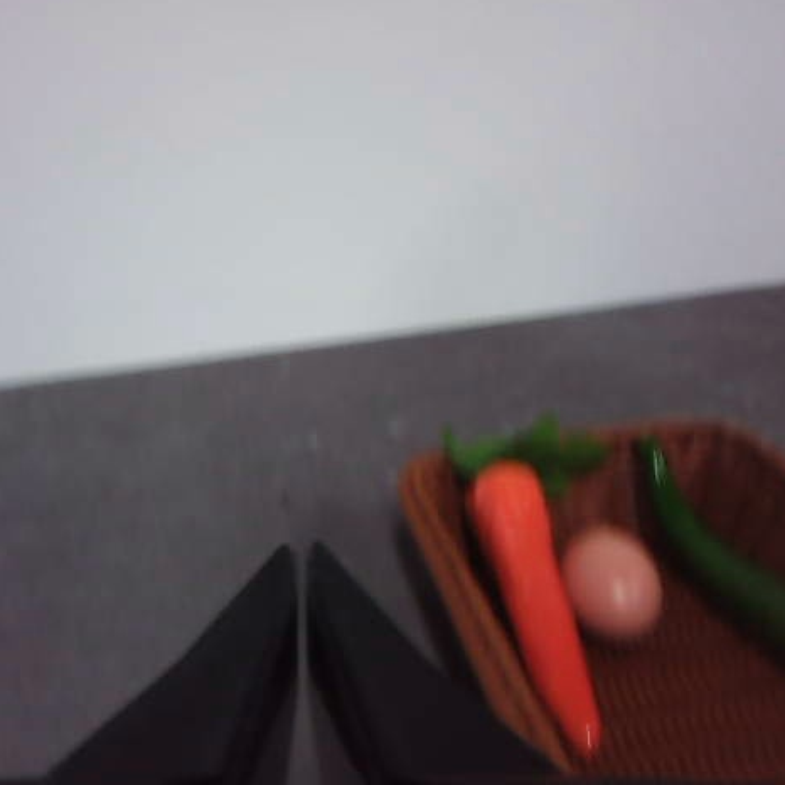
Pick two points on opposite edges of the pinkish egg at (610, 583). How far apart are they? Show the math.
True size ≈ 4.2 cm
Opposite edges: (571, 603), (653, 563)
Size in the image = √((653 − 571)² + (603 − 563)²) = 91 px
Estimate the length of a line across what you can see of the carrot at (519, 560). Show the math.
True size ≈ 12.8 cm
Opposite edges: (495, 463), (563, 731)
Size in the image = √((563 − 495)² + (731 − 463)²) = 276 px
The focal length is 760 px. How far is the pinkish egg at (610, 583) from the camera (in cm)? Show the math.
Distance from the camera = focal length × true size ÷ size in the image = 760 × 4.2 ÷ 91 = 35.1 cm
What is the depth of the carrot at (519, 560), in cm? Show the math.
Distance from the camera = focal length × true size ÷ size in the image = 760 × 12.8 ÷ 276 = 35.2 cm
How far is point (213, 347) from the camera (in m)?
0.764
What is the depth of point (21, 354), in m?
0.741
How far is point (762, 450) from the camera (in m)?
0.400
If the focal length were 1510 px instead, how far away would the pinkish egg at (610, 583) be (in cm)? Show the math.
Distance from the camera = focal length × true size ÷ size in the image = 1510 × 4.2 ÷ 91 = 69.7 cm
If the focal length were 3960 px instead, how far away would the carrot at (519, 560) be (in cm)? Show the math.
Distance from the camera = focal length × true size ÷ size in the image = 3960 × 12.8 ÷ 276 = 183.7 cm
